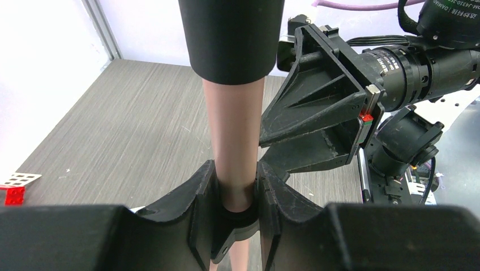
**Fingertips to the black sleeve: how far?**
9.8 cm

